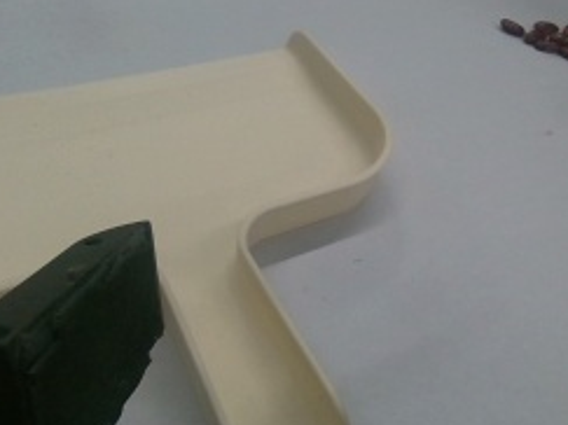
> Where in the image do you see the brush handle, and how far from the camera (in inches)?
No brush handle visible.
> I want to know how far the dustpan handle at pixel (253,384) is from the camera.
Around 5.5 inches.
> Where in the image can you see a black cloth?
Black cloth not found.
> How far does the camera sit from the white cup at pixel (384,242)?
White cup not found.
